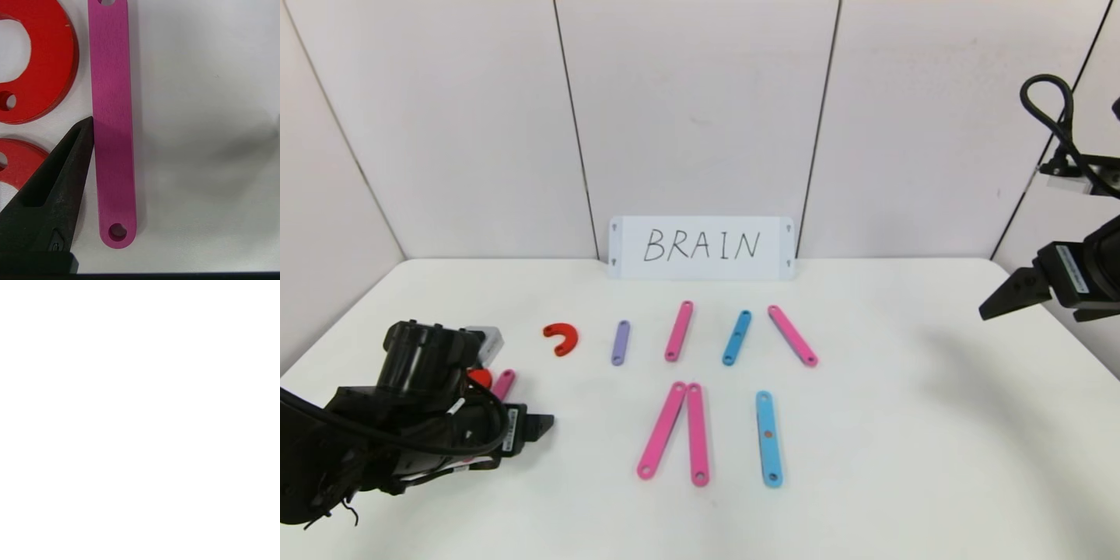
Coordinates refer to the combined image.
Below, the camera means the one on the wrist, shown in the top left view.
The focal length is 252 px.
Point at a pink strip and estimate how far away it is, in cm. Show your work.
Position in the image: (112, 116)
Edges: (93, 124), (132, 123)
Apparent span = sqrt((132 - 93)^2 + (124 - 123)^2) = 39 px
Actual span ≈ 1.7 cm
Depth = focal length * actual span / apparent span = 252 * 1.7 / 39 = 11.0 cm
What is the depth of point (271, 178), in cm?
12.6
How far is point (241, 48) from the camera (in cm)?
12.2
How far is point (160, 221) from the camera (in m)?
0.125
